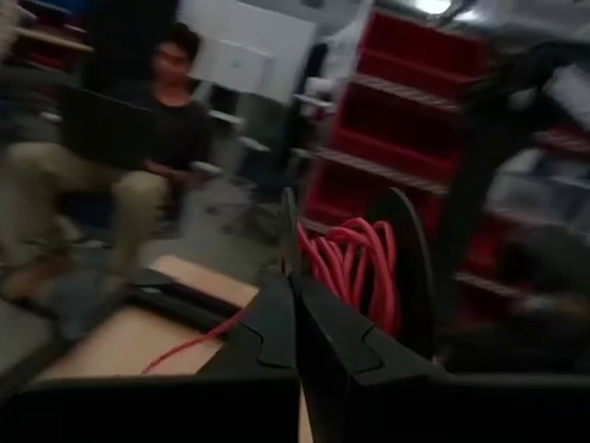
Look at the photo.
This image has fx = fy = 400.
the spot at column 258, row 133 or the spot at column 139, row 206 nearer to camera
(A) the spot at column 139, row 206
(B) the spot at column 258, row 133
A
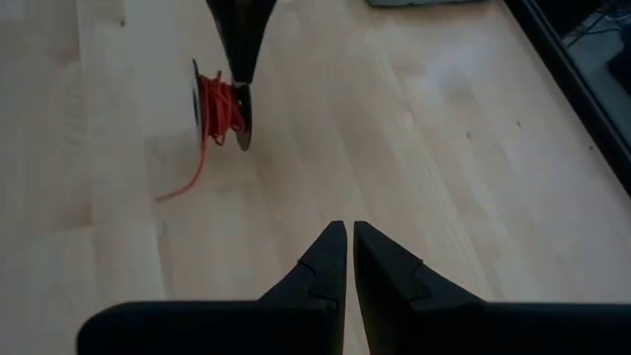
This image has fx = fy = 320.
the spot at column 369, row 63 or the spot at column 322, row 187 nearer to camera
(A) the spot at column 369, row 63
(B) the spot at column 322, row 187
B
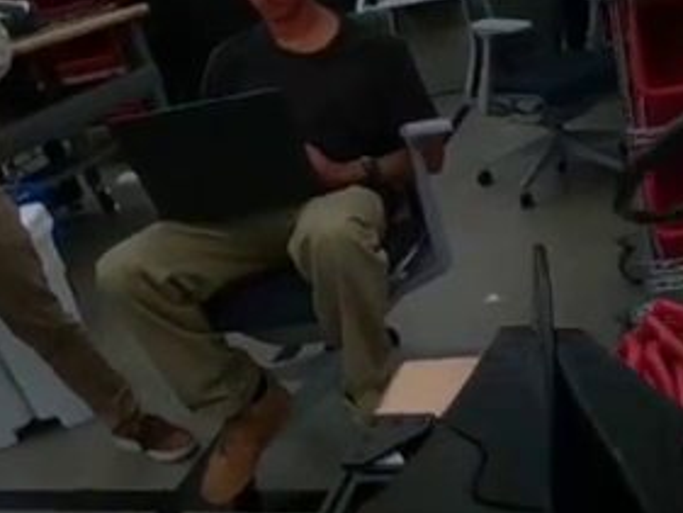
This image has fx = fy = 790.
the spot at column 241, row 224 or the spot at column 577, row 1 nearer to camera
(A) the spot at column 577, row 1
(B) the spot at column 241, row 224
B
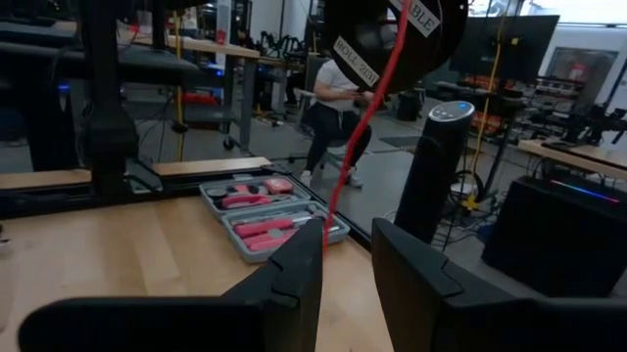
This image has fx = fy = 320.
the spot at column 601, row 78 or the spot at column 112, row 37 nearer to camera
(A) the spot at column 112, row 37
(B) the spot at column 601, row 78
A
